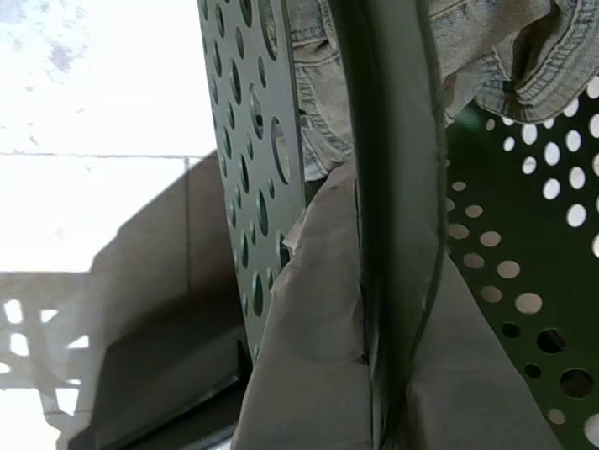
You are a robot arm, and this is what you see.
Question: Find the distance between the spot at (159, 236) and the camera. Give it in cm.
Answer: 55.1

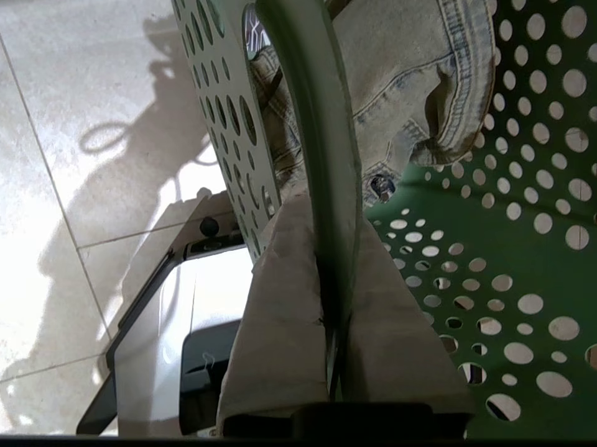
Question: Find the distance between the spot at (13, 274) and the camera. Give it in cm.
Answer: 69.8

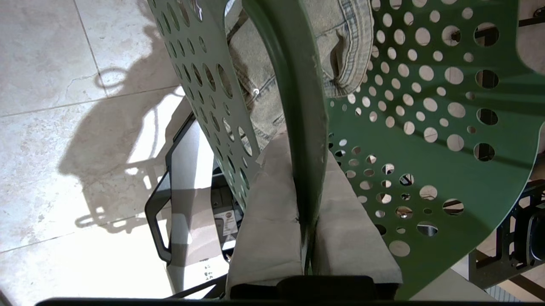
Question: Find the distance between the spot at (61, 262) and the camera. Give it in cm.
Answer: 84.1

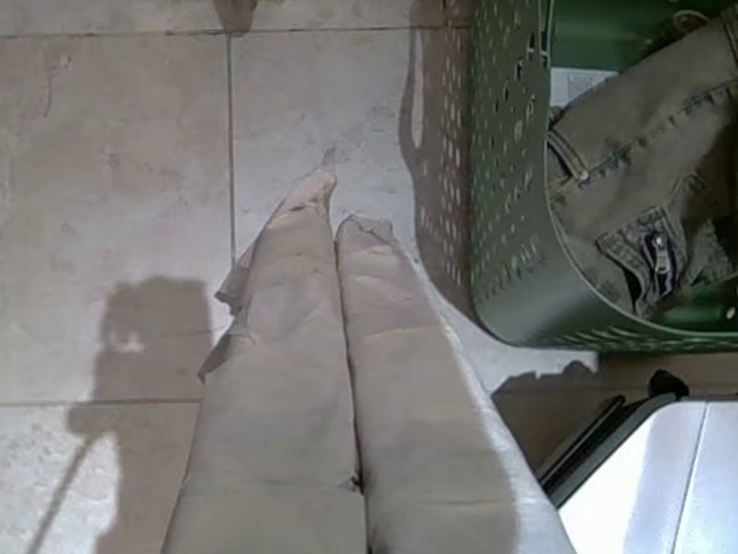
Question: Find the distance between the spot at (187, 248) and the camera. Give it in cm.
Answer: 80.4

